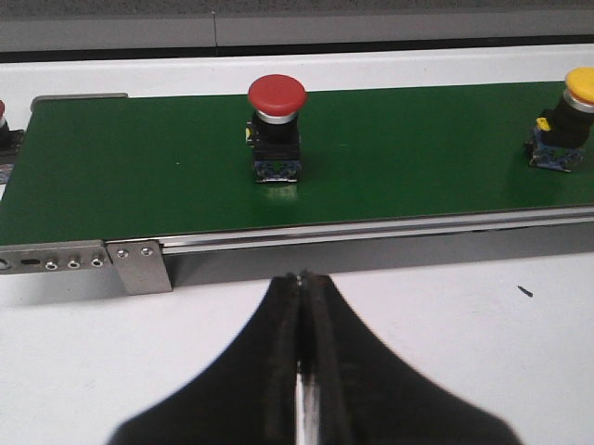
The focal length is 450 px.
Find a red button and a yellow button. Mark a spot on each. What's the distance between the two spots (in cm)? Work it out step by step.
Red button: pixel (277, 95), depth ~ 30.1 cm
Yellow button: pixel (580, 78), depth ~ 32.9 cm
Gap in the image plane ~ 21.7 cm
Depth gap = 32.9 - 30.1 = 2.8 cm
Distance = sqrt(gap in the image plane**2 + depth gap**2) = sqrt(21.7**2 + 2.8**2) = 21.9 cm
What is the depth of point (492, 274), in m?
0.383
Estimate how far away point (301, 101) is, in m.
0.303
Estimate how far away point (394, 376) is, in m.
0.071
